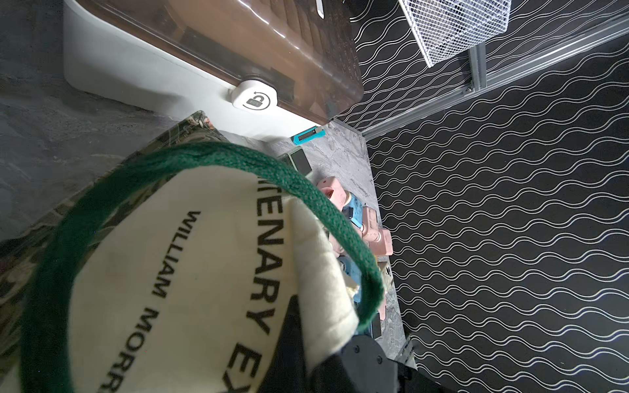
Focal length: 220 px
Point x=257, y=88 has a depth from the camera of 25.0 centimeters.
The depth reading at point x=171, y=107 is 28.5 centimeters.
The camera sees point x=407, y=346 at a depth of 78.7 centimeters.
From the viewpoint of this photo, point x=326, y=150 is 65.0 centimeters away.
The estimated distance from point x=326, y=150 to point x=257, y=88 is 41.4 centimeters.
